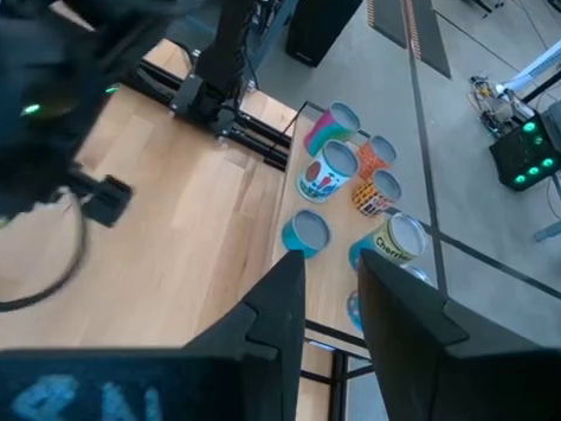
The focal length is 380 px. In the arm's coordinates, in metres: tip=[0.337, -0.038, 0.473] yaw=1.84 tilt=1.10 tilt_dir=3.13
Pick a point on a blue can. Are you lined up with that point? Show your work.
Blue can: pixel (307, 235)
Going straight down, the gripper lands: below the image
Gap right in the image ~ 0.179 m
Gap up in the image ~ 0.238 m
Image right, in the arm's axes = (cos(yaw), sin(yaw)) = (cos(1.84), sin(1.84)) = (-0.266, 0.964)
Image up, in the arm's axes = (-sin(yaw), cos(yaw)) = (-0.964, -0.266)
Move = gap right * image right + gap up * image up = 0.179 * (-0.266, 0.964) + 0.238 * (-0.964, -0.266) = (-0.277, 0.109) m
New position = tip + move = (0.337, -0.038) + (-0.277, 0.109) = (0.060, 0.071) m
Distance to move = sqrt((-0.277)**2 + 0.109**2) = 0.298 m
Lined up (within 0.02 m)? 0.298 >= 0.02, so no
